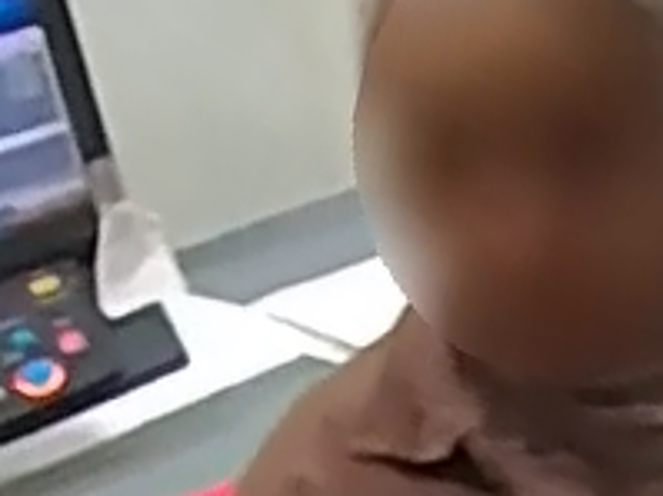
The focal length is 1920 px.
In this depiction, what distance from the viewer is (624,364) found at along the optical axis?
2.605 ft

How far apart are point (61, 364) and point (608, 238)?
697 mm

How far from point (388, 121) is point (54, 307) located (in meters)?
0.675

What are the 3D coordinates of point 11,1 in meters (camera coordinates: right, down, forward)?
(-0.228, -0.176, 1.370)

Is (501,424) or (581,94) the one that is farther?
(501,424)

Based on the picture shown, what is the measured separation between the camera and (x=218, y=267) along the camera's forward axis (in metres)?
1.770

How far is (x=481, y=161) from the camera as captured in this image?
726 millimetres

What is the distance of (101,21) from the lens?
222.8cm

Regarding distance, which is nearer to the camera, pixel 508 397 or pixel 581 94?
pixel 581 94

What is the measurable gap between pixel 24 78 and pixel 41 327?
17.8cm

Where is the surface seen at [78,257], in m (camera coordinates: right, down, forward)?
(-0.181, 0.007, 1.373)

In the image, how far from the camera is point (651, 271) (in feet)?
2.510

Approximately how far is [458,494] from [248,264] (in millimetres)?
981

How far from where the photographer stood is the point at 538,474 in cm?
78.9

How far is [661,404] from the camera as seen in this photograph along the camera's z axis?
815 millimetres

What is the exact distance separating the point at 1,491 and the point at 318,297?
0.391 metres

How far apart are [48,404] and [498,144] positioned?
29.32 inches

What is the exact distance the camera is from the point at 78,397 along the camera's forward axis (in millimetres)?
1413

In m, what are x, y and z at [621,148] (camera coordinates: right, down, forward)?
(0.110, -0.038, 0.724)

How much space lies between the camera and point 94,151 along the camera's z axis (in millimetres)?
1406
